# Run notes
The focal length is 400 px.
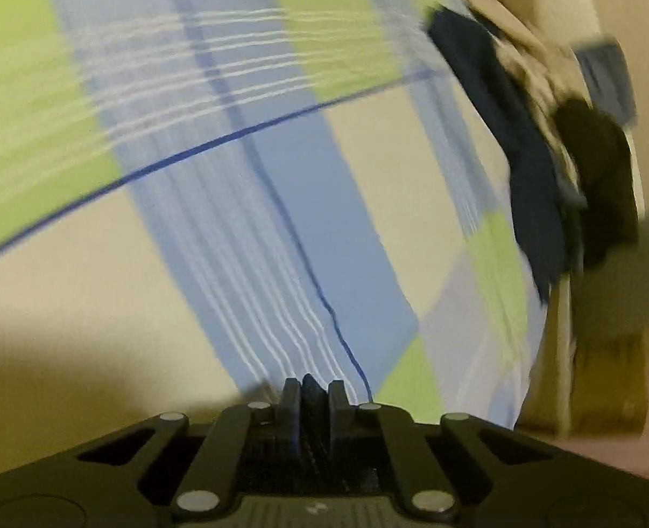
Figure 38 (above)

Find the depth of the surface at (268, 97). about 20.0 cm
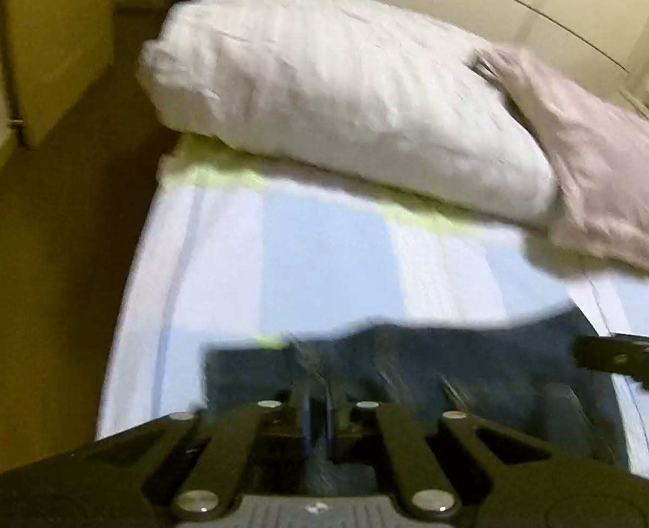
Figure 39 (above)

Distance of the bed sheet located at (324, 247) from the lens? about 38.9 cm
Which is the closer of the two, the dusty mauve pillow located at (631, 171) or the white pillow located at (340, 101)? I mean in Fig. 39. the white pillow
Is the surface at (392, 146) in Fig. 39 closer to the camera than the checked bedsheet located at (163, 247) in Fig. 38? nope
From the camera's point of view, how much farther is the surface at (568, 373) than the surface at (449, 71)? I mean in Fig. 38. about 42.7 cm
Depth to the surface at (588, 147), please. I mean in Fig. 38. about 55.3 cm
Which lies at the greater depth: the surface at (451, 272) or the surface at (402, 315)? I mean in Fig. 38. the surface at (451, 272)
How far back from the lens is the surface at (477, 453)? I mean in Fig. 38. about 7.0 cm
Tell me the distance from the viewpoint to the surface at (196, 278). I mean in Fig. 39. about 32.6 cm
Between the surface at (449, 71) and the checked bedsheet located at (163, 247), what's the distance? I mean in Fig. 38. about 39.1 cm
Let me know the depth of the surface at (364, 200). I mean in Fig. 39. about 45.2 cm
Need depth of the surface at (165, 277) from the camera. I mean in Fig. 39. about 32.1 cm
